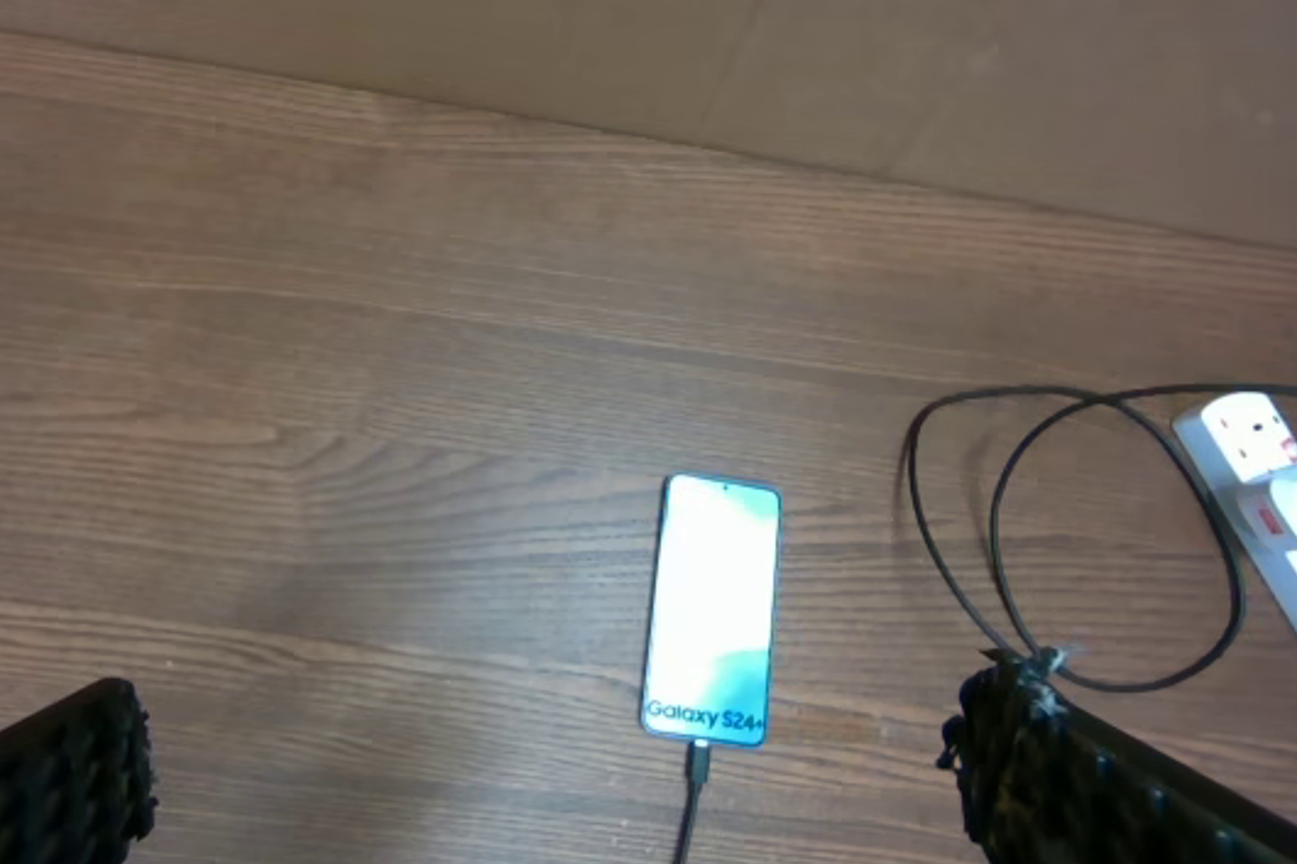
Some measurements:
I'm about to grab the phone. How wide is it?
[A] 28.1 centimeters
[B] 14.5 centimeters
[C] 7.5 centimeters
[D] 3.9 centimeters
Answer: [C] 7.5 centimeters
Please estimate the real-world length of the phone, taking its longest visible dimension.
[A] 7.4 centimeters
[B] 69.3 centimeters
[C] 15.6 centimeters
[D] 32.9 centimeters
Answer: [C] 15.6 centimeters
